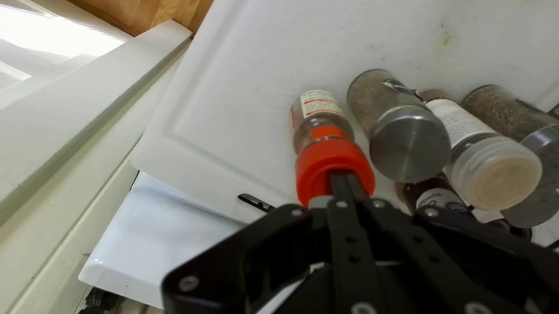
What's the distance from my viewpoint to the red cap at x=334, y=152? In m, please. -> The red cap at x=334, y=152 sits about 0.168 metres away.
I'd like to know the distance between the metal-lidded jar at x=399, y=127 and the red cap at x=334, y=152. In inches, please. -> approx 1.6 inches
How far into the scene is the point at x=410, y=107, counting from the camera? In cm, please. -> Looks like 18.4 centimetres.
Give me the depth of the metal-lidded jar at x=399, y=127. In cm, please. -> I'd say 17.7 centimetres.
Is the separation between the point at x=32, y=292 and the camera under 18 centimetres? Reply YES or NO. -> NO
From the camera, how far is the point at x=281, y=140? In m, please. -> 0.286 metres.
